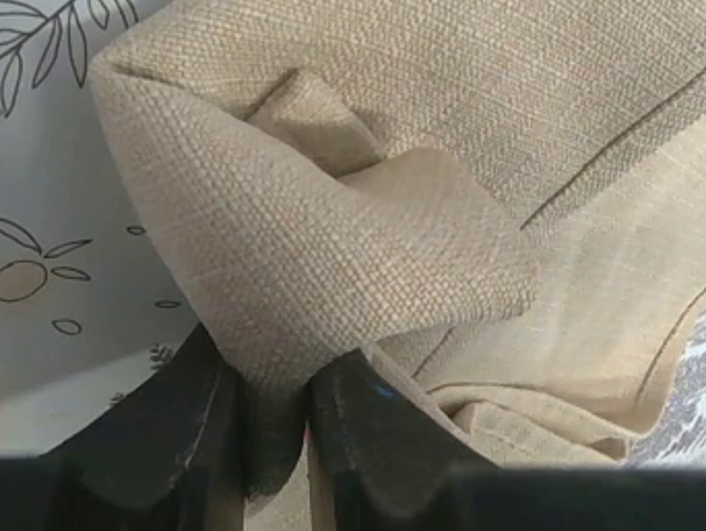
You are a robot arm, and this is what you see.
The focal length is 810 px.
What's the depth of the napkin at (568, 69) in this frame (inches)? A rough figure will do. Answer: 6in.
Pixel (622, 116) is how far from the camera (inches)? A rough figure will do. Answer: 6in.
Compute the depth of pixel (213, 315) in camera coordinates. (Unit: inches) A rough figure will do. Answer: 4in.
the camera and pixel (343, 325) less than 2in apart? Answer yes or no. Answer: No.
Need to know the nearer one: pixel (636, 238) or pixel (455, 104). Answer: Pixel (455, 104).
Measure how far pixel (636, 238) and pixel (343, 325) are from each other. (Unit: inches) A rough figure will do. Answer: 6in.
